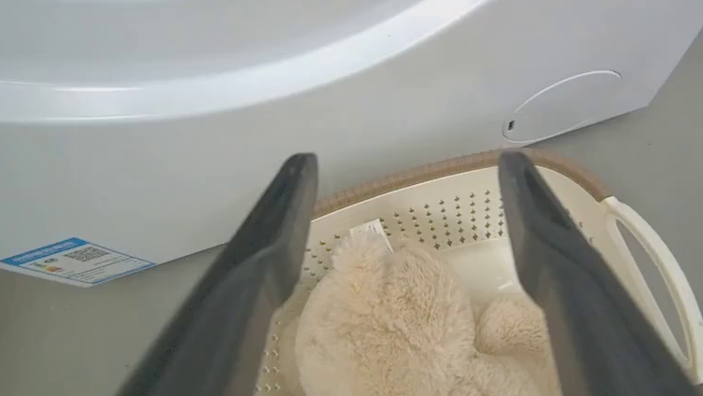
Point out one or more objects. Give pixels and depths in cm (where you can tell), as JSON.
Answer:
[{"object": "basket", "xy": [665, 280]}, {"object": "plush toy", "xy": [393, 329], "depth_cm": 31.6}]

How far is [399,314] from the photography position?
0.32 meters

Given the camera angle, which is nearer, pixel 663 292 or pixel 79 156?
pixel 79 156

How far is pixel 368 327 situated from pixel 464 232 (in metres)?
0.14

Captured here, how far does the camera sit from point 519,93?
0.34 metres

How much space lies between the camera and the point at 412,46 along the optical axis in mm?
266

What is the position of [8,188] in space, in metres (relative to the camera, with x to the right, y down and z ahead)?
(-0.215, -0.007, 0.316)

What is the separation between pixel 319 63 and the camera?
10.99 inches

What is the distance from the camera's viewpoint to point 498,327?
0.36 meters

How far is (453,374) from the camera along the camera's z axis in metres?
0.32

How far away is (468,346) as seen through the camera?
328mm

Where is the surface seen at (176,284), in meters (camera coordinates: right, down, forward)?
(-0.181, 0.088, 0.521)

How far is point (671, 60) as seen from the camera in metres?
0.35

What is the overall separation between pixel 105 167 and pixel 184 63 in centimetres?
9.6

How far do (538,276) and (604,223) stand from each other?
0.26 meters

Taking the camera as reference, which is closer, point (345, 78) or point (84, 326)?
point (345, 78)

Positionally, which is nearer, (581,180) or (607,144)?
(581,180)

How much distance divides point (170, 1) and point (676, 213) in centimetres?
46.3
